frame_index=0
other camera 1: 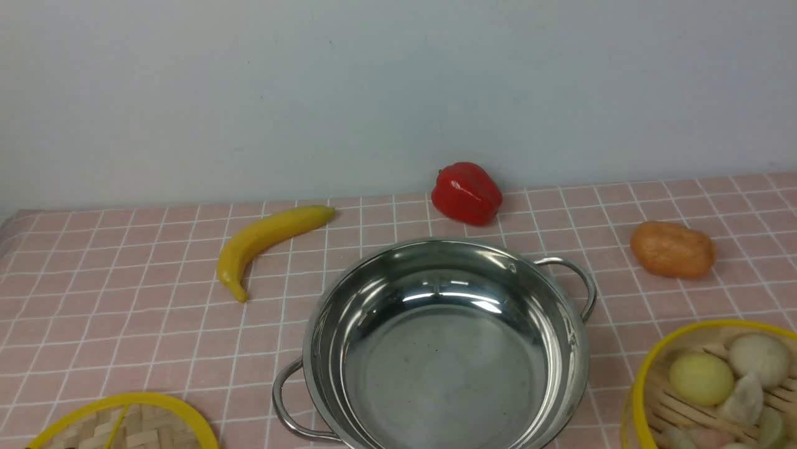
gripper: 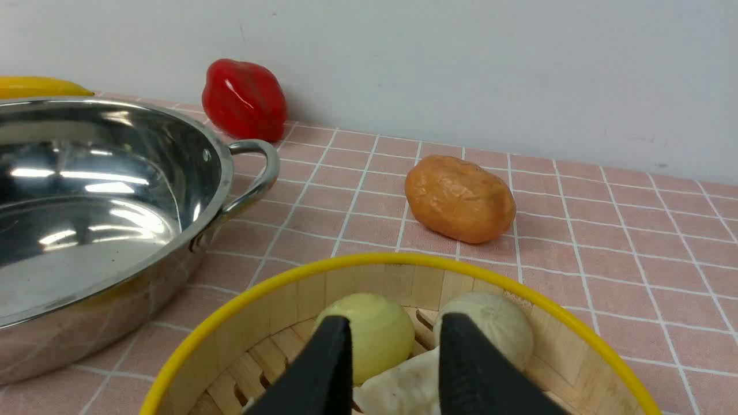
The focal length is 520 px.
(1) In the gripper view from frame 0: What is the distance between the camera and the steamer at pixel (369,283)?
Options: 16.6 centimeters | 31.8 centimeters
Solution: 31.8 centimeters
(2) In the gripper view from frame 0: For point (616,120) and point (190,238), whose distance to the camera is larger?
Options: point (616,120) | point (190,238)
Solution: point (616,120)
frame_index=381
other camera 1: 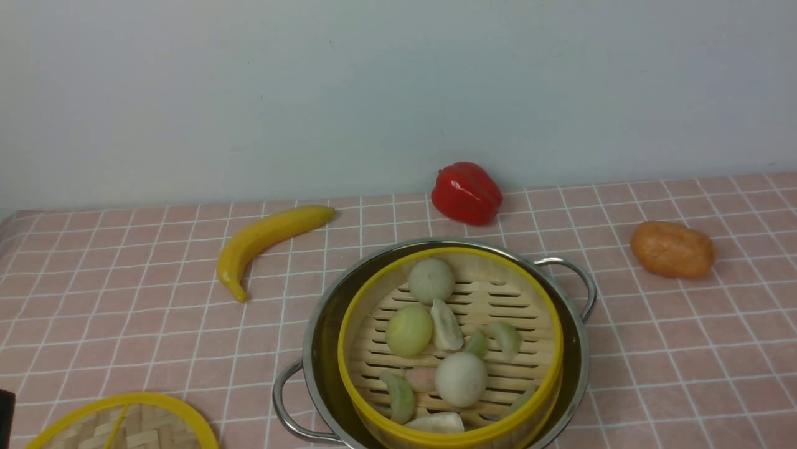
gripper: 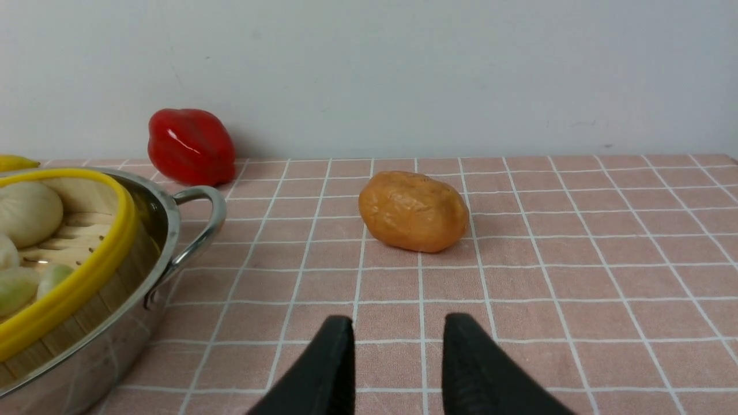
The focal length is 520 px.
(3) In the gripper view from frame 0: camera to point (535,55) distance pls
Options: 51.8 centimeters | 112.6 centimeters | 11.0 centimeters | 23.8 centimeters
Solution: 51.8 centimeters
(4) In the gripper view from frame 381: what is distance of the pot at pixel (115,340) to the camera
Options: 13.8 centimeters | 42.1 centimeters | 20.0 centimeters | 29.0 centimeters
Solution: 29.0 centimeters
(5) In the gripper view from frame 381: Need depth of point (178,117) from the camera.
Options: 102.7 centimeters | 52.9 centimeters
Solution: 52.9 centimeters
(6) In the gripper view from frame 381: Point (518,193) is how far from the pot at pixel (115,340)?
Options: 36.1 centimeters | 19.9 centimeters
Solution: 36.1 centimeters
